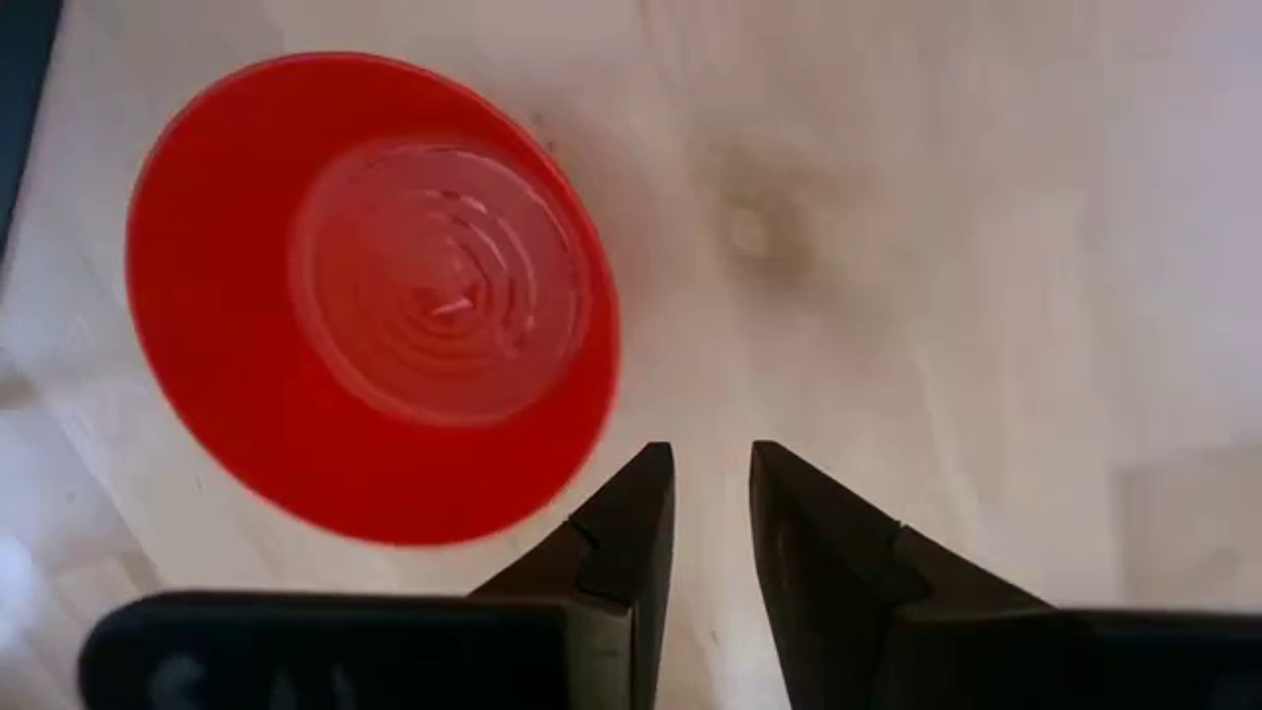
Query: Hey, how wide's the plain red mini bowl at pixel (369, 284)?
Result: Roughly 12.0 centimeters.
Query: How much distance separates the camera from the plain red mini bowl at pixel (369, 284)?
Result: Around 18.4 centimeters.
